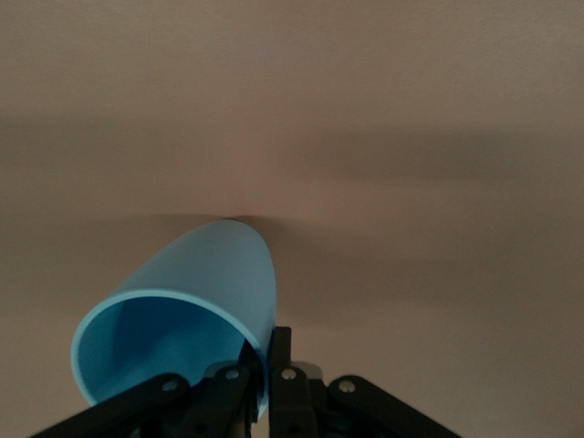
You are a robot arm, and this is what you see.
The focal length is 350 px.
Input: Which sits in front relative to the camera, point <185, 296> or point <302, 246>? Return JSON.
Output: {"result": "point <185, 296>"}
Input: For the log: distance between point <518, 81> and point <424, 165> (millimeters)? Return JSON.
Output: {"result_mm": 68}
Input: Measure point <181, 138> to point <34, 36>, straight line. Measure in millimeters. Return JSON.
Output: {"result_mm": 94}
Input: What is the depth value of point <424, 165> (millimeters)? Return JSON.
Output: {"result_mm": 219}
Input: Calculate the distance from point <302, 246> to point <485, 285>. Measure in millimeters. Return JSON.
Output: {"result_mm": 136}
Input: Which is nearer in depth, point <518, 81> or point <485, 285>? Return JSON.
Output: {"result": "point <518, 81>"}
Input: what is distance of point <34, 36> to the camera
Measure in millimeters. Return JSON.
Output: {"result_mm": 194}
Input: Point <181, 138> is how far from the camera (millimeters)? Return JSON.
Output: {"result_mm": 215}
